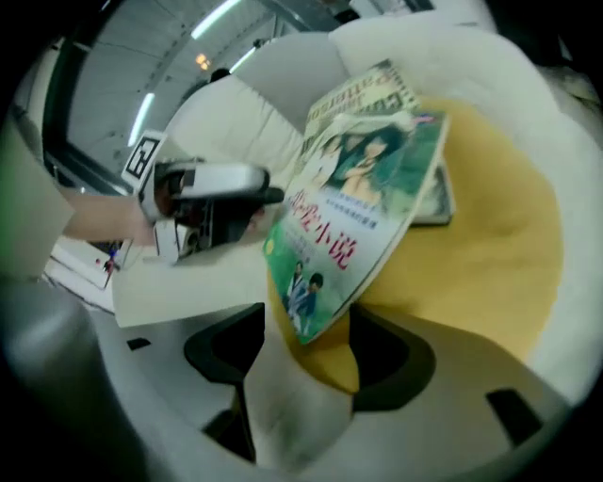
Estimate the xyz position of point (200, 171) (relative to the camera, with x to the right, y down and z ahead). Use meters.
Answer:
(-0.109, -0.066, 0.114)

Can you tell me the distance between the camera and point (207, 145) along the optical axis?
0.22m

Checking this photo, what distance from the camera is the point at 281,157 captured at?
0.890 ft

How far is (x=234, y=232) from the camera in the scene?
0.19 m

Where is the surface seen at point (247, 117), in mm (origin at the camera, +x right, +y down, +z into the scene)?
(-128, -250, 227)

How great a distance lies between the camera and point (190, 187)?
0.11 meters

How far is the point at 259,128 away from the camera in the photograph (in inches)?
9.43

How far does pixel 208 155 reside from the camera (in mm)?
223

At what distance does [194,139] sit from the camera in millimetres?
212

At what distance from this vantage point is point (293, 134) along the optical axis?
0.869 feet

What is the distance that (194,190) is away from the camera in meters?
0.12

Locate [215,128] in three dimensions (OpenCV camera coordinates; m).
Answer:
(-0.194, -0.227, 0.218)
